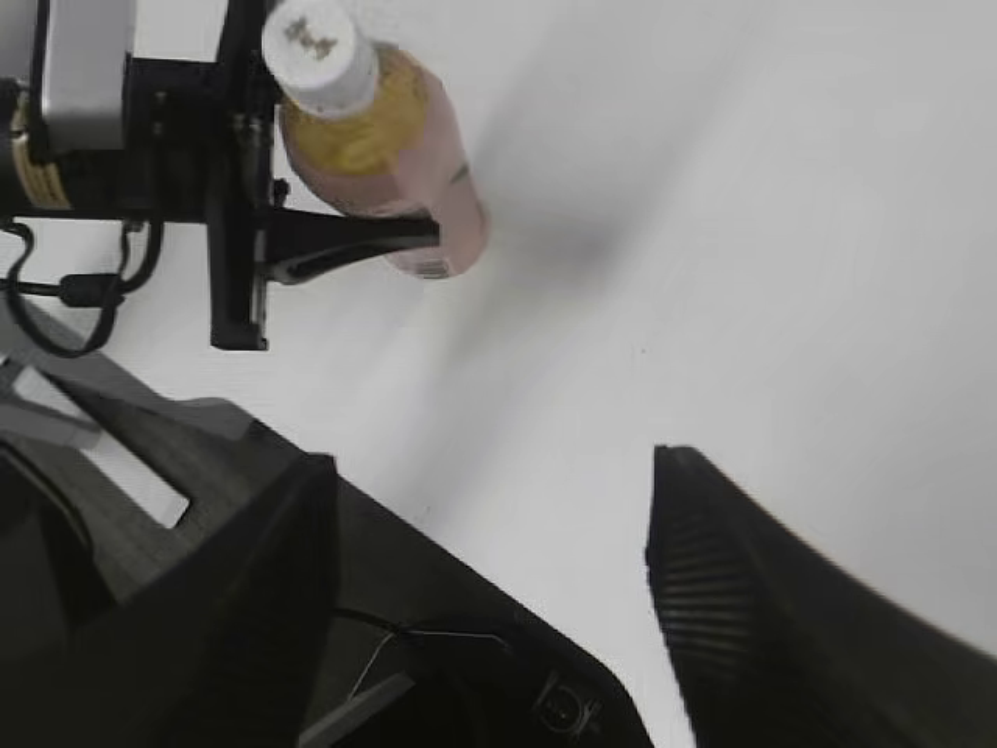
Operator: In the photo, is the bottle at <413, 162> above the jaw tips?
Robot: yes
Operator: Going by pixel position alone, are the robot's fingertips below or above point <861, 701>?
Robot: above
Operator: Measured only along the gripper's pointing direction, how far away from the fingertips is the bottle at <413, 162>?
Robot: ~19.9cm
